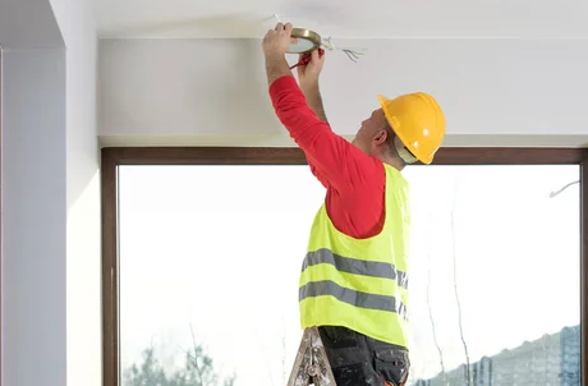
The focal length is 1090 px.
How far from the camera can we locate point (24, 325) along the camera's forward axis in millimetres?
2632

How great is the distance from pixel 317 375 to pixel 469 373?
1.26 metres

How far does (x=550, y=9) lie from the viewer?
11.7 feet

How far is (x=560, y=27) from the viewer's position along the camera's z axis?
3.78 meters

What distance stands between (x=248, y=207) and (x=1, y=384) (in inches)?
60.2

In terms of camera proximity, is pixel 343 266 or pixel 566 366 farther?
pixel 566 366

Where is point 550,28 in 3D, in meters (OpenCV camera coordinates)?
(0.89, -0.57, 3.80)

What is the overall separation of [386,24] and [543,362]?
143 centimetres

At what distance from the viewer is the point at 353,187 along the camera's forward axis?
2.99 metres

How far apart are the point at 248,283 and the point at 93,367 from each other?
2.34ft

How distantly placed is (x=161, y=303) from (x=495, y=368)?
128cm

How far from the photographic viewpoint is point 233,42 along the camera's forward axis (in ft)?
12.5

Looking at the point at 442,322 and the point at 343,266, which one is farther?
the point at 442,322

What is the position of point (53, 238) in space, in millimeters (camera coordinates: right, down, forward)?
(-587, 111, 2644)

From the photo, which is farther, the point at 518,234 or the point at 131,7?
the point at 518,234

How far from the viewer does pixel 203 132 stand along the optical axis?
3.74m

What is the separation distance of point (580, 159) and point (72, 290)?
6.98 feet

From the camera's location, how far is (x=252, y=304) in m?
4.03

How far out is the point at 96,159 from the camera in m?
3.73

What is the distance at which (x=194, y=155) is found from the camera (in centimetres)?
400

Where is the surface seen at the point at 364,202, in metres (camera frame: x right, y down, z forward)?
(0.20, 0.03, 3.01)
